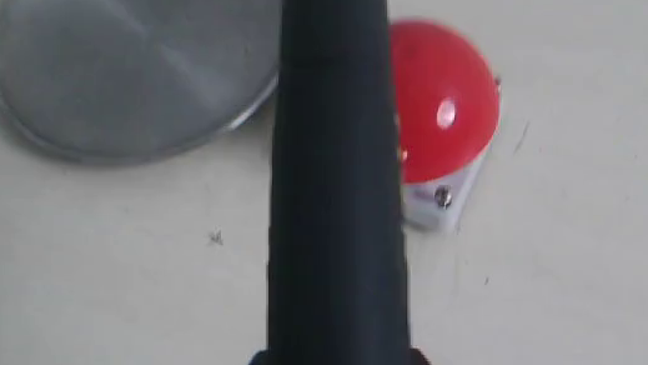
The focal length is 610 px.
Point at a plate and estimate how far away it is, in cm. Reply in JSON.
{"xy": [135, 51], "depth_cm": 39.8}
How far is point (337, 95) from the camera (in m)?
0.092
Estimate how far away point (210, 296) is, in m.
0.329
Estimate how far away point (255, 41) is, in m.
0.386
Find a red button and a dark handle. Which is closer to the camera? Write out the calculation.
Red button: pixel (446, 95), depth ≈ 29.0 cm
Dark handle: pixel (336, 195), depth ≈ 8.7 cm
Comparison: 8.7 < 29.0
Closer: dark handle
